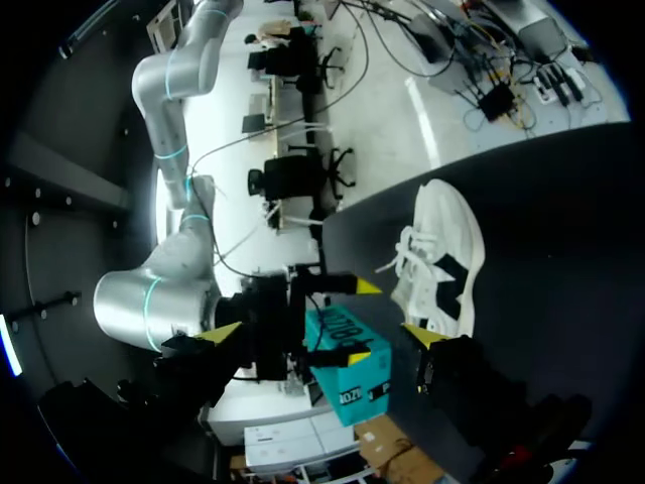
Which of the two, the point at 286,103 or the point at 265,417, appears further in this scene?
the point at 286,103

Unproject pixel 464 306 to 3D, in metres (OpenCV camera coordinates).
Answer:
(0.201, 0.083, 0.251)

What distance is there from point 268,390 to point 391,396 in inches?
140.13

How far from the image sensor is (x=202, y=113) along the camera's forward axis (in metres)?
2.683

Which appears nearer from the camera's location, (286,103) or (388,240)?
(388,240)

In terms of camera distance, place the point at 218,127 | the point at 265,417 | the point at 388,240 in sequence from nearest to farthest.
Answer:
the point at 388,240
the point at 265,417
the point at 218,127

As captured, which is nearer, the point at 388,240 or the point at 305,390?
the point at 388,240

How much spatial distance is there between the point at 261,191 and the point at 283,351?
6.536 ft

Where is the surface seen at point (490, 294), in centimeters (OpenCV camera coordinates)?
(24.4, 6.9, 23.8)

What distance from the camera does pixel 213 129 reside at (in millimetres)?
2775

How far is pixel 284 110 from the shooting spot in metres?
3.181

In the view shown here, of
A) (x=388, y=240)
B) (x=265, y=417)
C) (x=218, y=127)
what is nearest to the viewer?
(x=388, y=240)

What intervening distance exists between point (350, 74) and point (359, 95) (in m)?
0.401

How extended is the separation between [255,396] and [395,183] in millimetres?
3942

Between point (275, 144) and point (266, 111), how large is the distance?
3.428 feet

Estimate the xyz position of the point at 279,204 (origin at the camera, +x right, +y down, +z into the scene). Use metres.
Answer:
(-0.537, -0.529, 2.486)

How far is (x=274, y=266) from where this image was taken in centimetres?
312.3

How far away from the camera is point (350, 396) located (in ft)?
1.564

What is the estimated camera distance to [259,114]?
279.8 centimetres

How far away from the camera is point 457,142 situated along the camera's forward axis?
3.017ft

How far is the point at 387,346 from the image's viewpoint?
1.676ft

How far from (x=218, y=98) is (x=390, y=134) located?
3.258m

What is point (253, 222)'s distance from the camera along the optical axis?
9.930 feet
